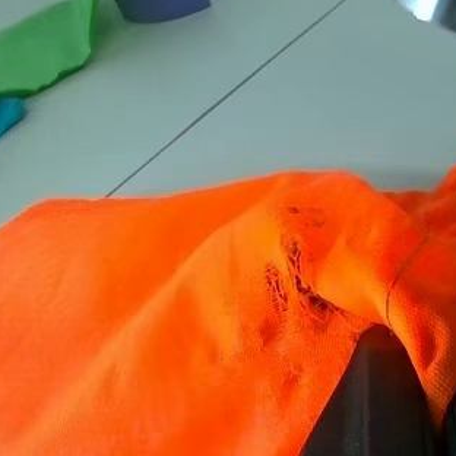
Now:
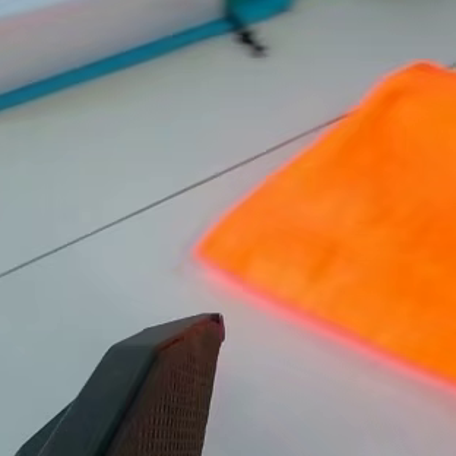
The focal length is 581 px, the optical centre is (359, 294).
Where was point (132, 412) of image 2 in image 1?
on the gripper
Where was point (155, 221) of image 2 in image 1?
out of view
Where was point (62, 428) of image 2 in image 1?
on the gripper
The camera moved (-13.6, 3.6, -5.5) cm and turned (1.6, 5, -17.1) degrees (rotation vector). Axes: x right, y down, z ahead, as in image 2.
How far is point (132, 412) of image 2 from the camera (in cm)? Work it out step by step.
Match in image 1: it moves with the camera, so can't triangulate
Depth by eye ≈ 6.7 cm
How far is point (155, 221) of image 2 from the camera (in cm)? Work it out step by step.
Match in image 1: out of view, so can't triangulate
Depth by eye ≈ 21.6 cm
